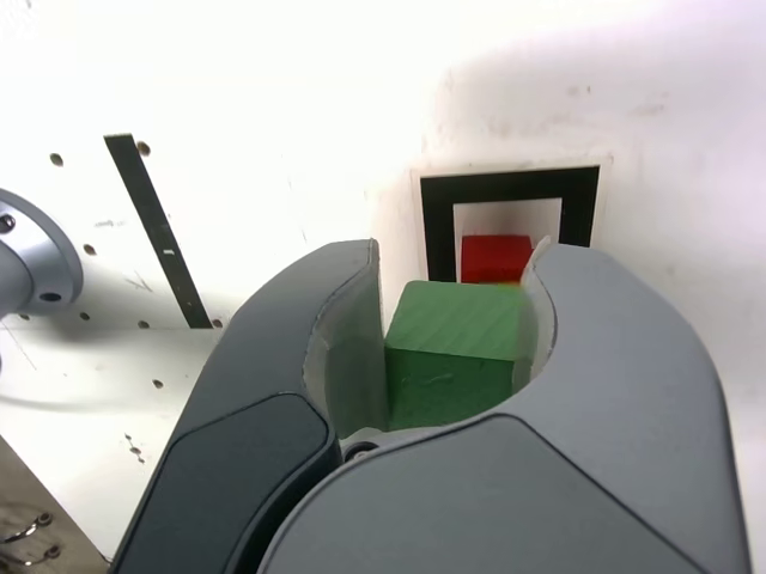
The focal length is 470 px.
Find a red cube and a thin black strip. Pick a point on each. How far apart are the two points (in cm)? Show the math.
Red cube: pixel (493, 257), depth ≈ 26.4 cm
Thin black strip: pixel (132, 168), depth ≈ 29.4 cm
Offset in the image plane ≈ 22.9 cm
Depth offset = 29.4 − 26.4 = 3.0 cm
Distance = √(offset in the image plane² + depth offset²) = √(22.9² + 3.0²) = 23.1 cm
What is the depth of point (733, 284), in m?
0.276
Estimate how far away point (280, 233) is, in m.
0.304
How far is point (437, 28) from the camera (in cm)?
22.7
